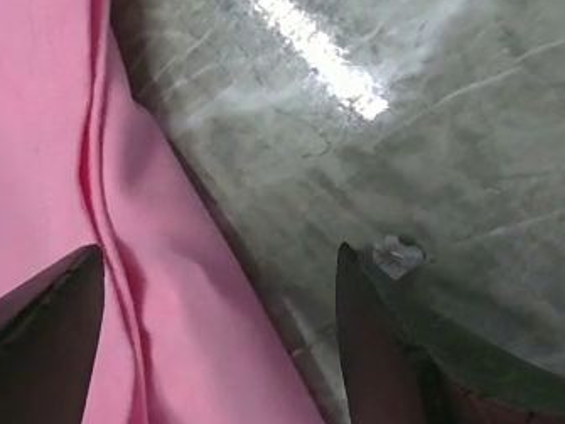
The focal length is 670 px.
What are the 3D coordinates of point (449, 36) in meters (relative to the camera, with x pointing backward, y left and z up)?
(-0.128, -0.032, 0.034)

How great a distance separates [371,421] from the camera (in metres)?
0.108

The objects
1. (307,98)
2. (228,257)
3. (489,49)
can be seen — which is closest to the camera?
(489,49)

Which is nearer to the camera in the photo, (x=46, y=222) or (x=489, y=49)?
(x=489, y=49)

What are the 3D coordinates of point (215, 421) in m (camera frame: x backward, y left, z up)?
(-0.184, 0.019, -0.057)

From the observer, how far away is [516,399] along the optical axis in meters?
0.069

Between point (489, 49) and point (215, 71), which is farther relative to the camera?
point (215, 71)

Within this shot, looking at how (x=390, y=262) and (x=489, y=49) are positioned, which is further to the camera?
(x=390, y=262)

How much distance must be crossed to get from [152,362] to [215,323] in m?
0.028

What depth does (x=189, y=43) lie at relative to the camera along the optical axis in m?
0.157

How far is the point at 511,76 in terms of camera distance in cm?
12.5

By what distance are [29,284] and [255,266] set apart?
0.066 m

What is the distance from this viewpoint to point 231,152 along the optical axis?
0.161m

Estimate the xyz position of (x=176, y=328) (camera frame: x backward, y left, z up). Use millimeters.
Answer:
(-176, 28, -31)

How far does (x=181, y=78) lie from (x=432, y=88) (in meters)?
0.062

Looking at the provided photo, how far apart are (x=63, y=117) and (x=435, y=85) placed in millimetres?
93

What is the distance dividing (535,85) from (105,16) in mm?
96

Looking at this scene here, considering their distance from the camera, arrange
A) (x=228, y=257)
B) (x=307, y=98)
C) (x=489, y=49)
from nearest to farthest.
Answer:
1. (x=489, y=49)
2. (x=307, y=98)
3. (x=228, y=257)

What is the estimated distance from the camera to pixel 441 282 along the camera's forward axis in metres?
0.145

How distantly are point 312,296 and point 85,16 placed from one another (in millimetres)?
86

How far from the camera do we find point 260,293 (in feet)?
0.560

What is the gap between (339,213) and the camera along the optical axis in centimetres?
15.2

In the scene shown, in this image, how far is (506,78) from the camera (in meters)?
0.126
